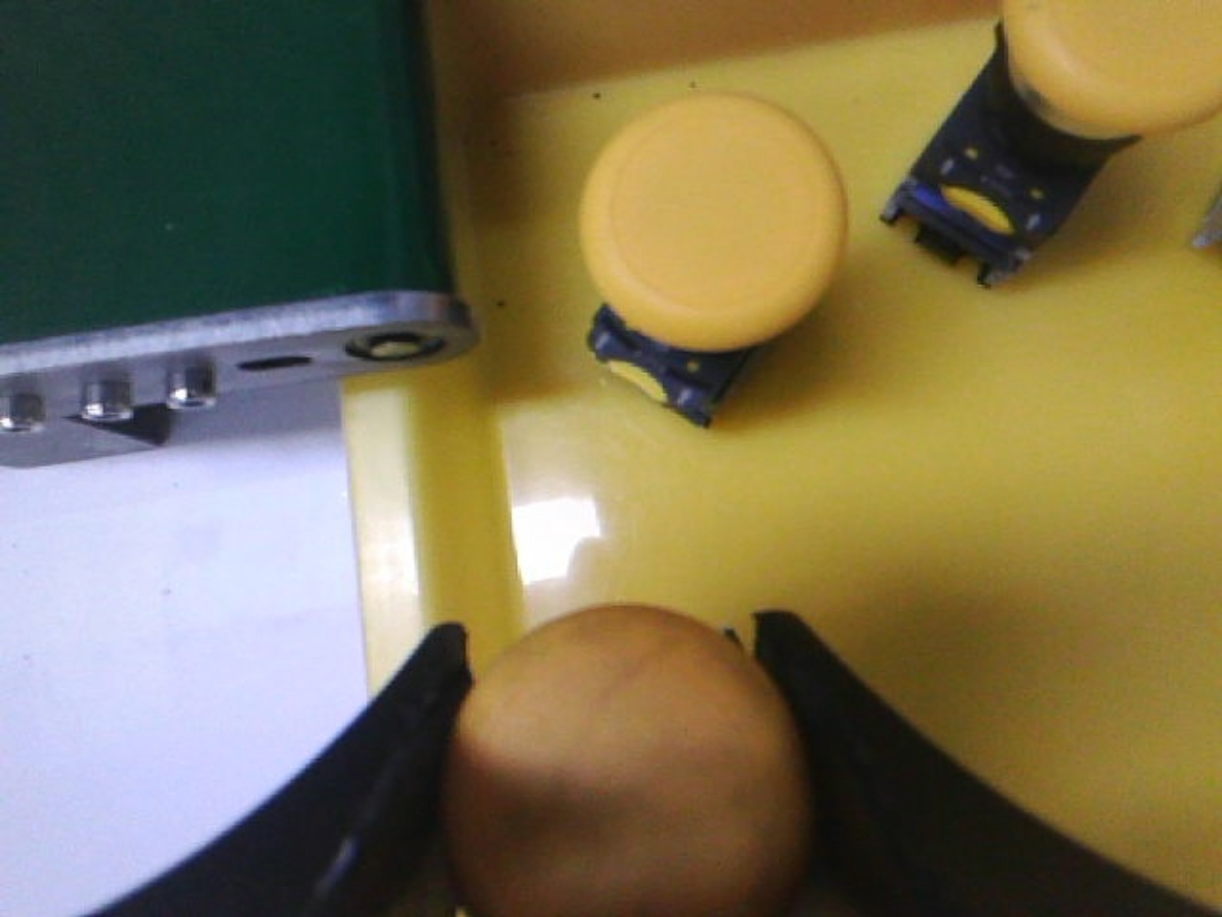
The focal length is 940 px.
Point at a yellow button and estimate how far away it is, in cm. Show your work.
Location: (715, 218)
Edge pixels: (581, 221), (844, 221)
Size in the image = 844 - 581 = 263 px
Actual size ≈ 3.7 cm
Distance from the camera = focal length * actual size / size in the image = 940 * 3.7 / 263 = 13.2 cm
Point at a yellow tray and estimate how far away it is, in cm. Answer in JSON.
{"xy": [961, 472], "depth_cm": 20.2}
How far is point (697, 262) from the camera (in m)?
0.13
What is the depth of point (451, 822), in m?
0.09
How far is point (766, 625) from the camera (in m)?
0.11
